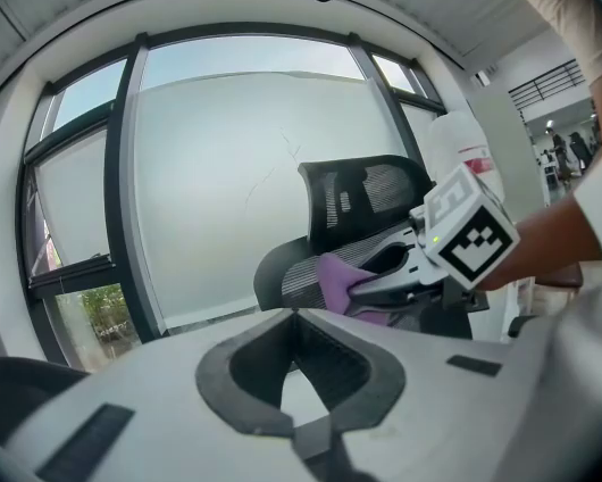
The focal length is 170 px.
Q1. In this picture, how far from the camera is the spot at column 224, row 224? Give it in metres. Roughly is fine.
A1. 0.73

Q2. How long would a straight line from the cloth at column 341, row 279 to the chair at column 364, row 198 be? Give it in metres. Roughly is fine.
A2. 0.20

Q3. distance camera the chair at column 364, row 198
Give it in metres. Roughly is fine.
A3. 0.35

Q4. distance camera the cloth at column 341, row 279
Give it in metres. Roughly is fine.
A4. 0.23

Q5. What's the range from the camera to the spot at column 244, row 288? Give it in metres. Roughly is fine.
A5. 0.77

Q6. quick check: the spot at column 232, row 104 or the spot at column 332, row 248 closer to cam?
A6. spot at column 332, row 248

